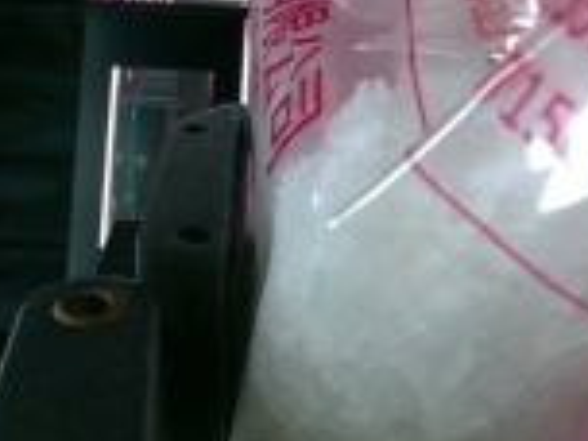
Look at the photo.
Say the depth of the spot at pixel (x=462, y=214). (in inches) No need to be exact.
The range from the camera to the spot at pixel (x=462, y=214) is 3 in.
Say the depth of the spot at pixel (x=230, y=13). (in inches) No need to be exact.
The range from the camera to the spot at pixel (x=230, y=13) is 68 in.
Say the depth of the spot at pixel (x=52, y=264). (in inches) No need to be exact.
The range from the camera to the spot at pixel (x=52, y=264) is 81 in.
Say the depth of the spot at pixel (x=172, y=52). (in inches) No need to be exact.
The range from the camera to the spot at pixel (x=172, y=52) is 68 in.
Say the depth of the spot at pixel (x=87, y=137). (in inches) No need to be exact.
The range from the camera to the spot at pixel (x=87, y=137) is 69 in.
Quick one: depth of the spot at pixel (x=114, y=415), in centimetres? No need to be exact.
Relative to the camera, the spot at pixel (x=114, y=415) sits at a depth of 7 cm.
